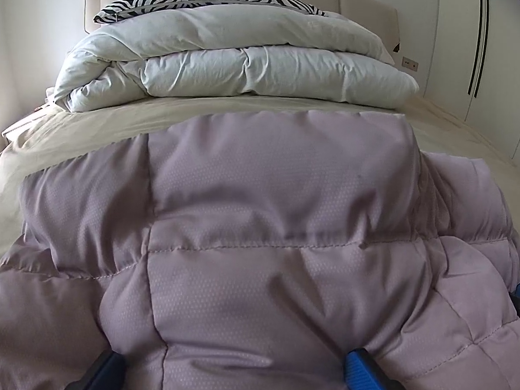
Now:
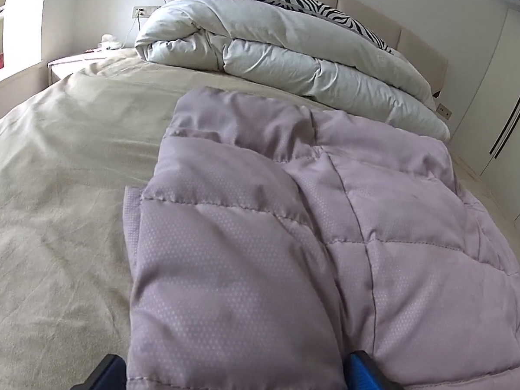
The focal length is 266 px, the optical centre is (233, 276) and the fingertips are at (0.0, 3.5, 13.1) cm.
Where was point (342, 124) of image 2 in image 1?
[187, 162]
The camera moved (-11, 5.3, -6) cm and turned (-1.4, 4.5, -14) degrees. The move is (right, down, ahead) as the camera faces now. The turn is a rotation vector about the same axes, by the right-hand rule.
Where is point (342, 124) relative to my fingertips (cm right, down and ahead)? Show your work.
Same point in image 1: (187, 162)
Lens distortion: too large to triangulate
Depth ≈ 17.7 cm
Right of the camera ≈ 8.9 cm
Down from the camera ≈ -12.4 cm
From the fingertips = (right, down, depth) - fingertips = (8.9, -12.4, 17.7) - (0.0, 3.5, 13.1) = (8.9, -15.9, 4.6) cm
Would closing now pinch that exact spot? no
